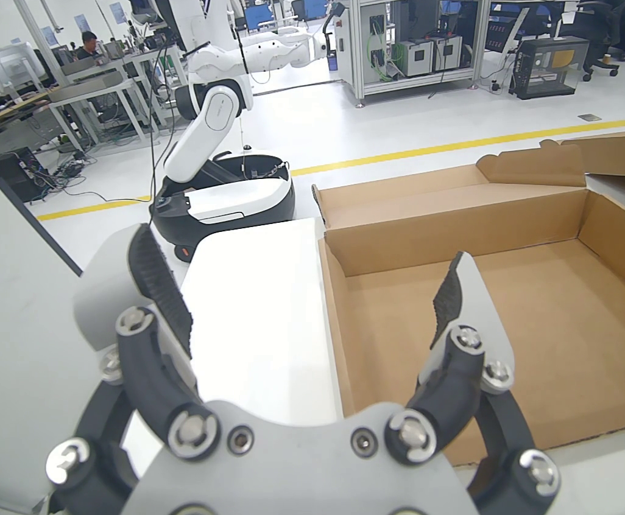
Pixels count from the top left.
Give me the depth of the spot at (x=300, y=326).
0.34 m.
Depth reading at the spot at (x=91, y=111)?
3.17 m.
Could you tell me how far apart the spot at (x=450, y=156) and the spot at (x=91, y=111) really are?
3.92 m.
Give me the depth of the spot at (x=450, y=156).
1.91 m.
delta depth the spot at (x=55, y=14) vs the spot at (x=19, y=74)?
0.92 m.
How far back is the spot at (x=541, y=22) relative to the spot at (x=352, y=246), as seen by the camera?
1.99 m.
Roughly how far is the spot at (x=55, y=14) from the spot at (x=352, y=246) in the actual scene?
6.19 m.
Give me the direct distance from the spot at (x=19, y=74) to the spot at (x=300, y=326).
4.43 m.
